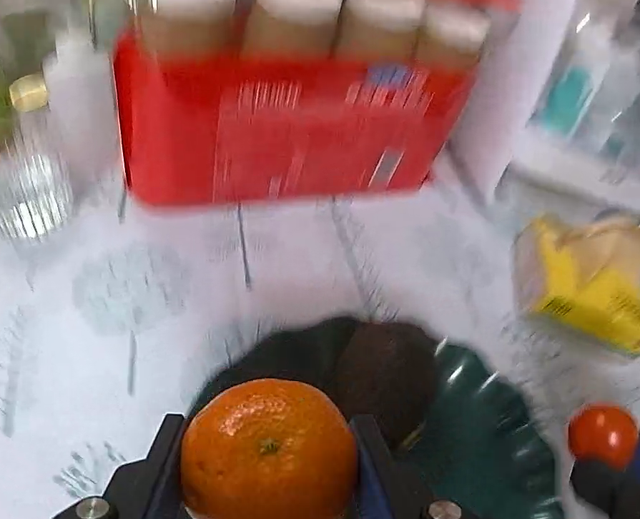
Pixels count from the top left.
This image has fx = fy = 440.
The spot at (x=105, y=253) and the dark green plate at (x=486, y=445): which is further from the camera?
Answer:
spot at (x=105, y=253)
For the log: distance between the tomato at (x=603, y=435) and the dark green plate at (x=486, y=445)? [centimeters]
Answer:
14.1
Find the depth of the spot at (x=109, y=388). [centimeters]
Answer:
23.7
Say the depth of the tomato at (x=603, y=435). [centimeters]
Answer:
12.5
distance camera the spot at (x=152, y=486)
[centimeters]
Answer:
7.5
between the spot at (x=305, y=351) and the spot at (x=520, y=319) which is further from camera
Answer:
spot at (x=520, y=319)
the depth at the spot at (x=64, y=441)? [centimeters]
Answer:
20.7
